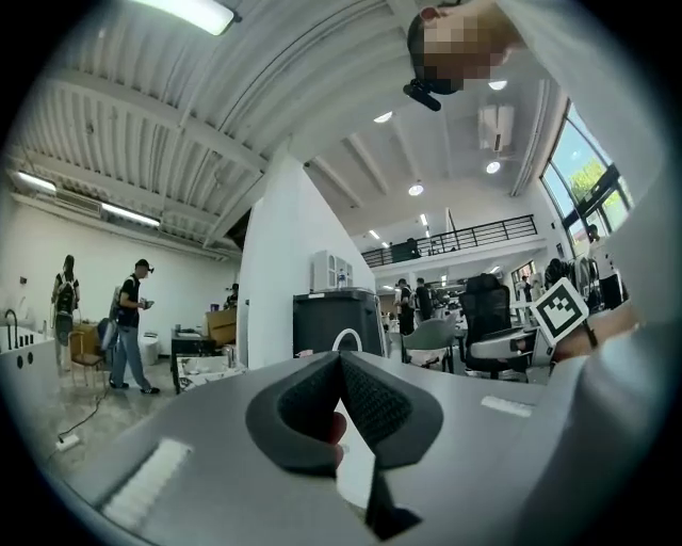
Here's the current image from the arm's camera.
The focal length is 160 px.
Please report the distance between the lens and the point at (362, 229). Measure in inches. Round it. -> I'd estimate 306 inches.
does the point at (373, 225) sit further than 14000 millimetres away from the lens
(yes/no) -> no
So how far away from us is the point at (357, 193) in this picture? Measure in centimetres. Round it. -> 725 centimetres from the camera.
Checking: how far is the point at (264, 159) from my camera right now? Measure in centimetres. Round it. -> 156 centimetres from the camera.
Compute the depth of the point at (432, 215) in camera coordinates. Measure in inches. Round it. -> The point at (432, 215) sits about 271 inches away.
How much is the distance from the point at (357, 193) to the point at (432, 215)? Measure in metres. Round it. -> Estimated: 3.76 metres.
